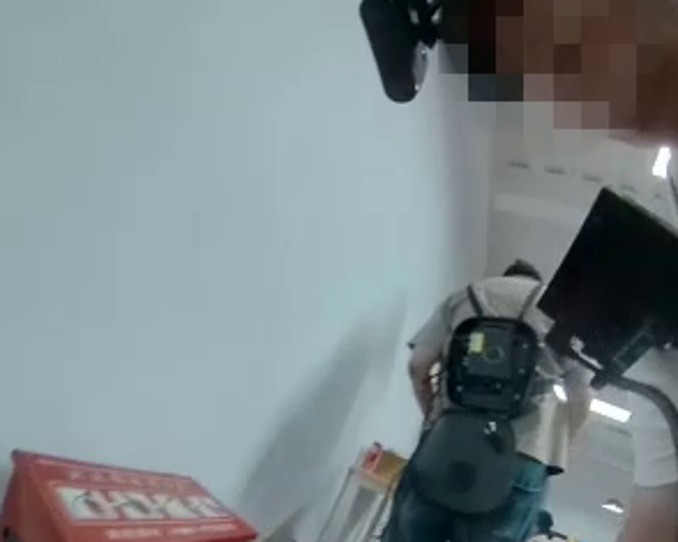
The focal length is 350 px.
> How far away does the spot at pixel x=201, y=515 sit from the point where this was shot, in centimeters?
39.9
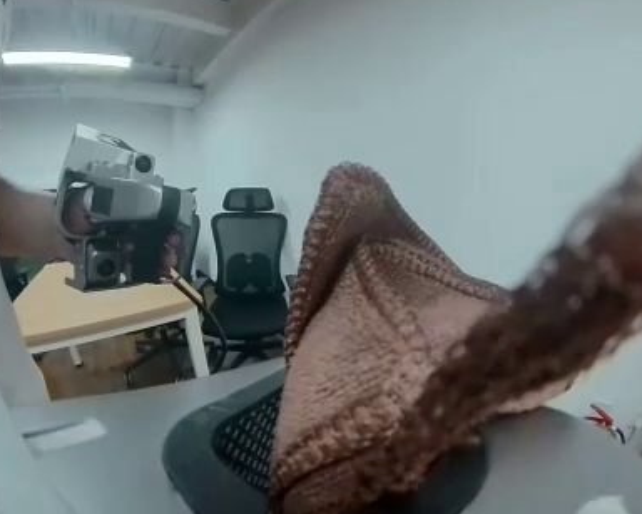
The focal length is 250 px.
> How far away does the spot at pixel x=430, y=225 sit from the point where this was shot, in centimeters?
92.0
